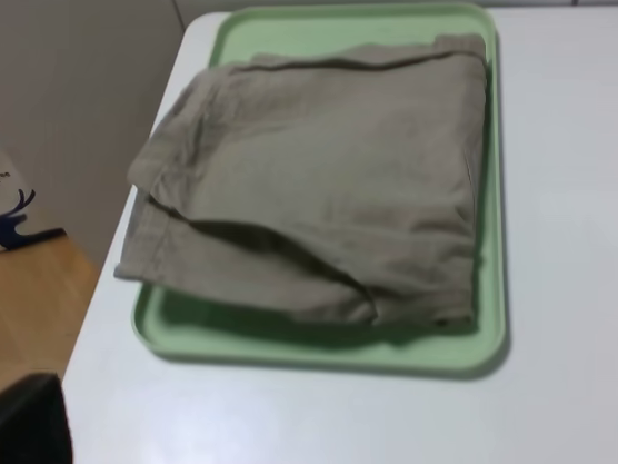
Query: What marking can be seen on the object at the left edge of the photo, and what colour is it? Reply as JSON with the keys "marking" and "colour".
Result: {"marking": "antlered animal shape, like a deer", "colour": "dark blue"}
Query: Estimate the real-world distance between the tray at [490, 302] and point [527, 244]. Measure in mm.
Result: 59
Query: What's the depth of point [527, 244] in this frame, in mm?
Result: 492
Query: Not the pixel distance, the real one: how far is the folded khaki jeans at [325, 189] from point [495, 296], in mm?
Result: 140
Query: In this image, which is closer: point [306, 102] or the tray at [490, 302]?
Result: tray at [490, 302]
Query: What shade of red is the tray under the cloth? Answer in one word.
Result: Green
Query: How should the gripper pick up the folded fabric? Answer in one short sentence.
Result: Pinch a raised fold or the overhanging edge of the fabric and lift it gently, without gripping the tray.
